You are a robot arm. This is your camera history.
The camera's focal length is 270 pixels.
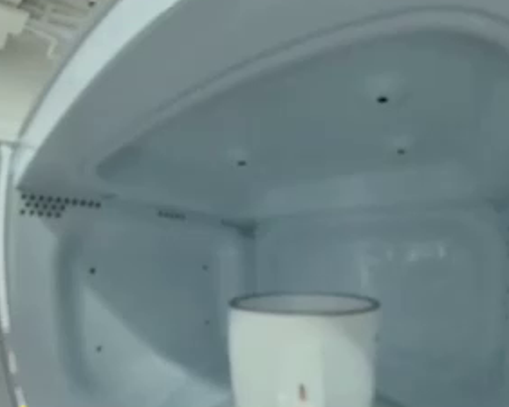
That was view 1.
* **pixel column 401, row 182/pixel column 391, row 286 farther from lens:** pixel column 391, row 286
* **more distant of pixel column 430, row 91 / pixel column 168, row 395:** pixel column 168, row 395
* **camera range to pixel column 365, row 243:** 26.7 cm
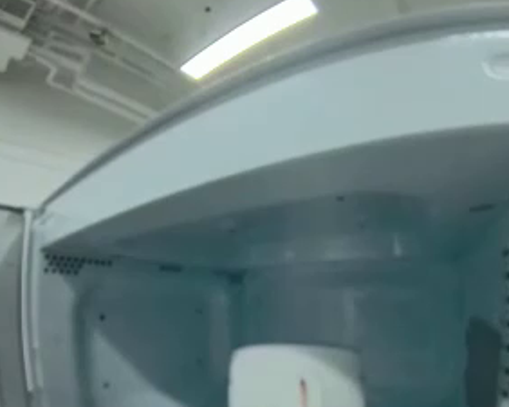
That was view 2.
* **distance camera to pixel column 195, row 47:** 328.7 cm
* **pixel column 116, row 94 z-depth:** 280.7 cm
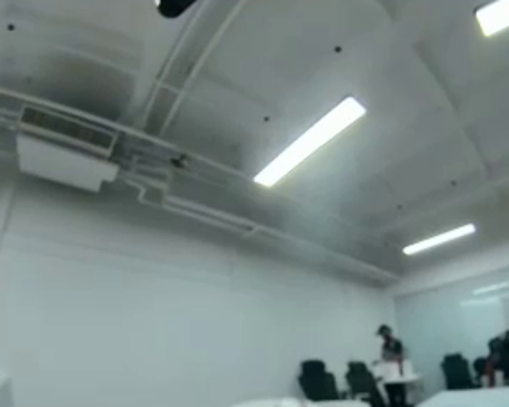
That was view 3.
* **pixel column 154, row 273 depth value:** 311.4 cm
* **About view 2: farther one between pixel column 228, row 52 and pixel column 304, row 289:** pixel column 228, row 52
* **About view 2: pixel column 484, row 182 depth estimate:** 6.7 cm
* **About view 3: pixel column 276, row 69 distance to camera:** 273.4 cm
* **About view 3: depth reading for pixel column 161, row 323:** 280.4 cm
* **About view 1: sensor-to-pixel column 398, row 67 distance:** 9.7 cm
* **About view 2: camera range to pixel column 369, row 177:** 7.6 cm
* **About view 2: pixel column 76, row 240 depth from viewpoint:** 16.5 cm
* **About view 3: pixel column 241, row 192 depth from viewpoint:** 400.4 cm
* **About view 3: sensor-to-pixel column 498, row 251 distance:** 369.4 cm
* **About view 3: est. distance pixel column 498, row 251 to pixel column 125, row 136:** 596.8 cm
